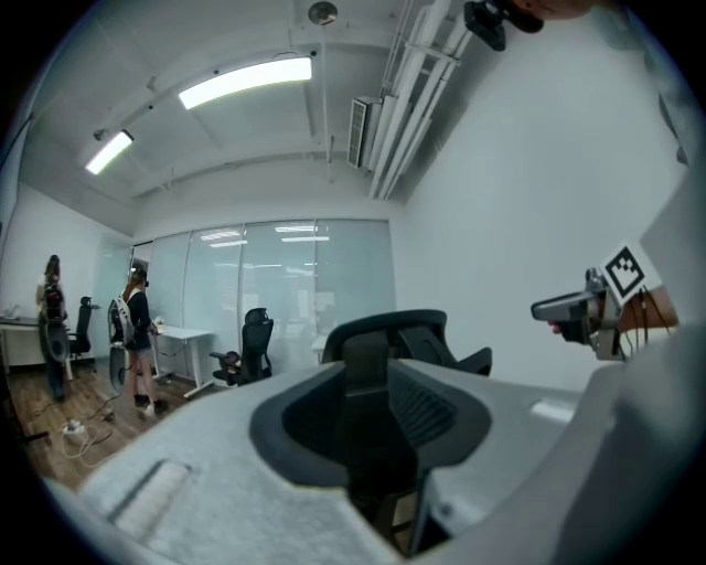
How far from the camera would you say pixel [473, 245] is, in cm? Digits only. 111.3
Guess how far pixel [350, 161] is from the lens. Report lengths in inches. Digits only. 71.1
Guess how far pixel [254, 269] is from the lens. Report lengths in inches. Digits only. 78.7
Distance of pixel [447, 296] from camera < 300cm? Yes
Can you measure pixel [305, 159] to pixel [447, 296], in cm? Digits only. 279.5
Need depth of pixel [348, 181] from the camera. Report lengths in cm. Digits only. 231.1
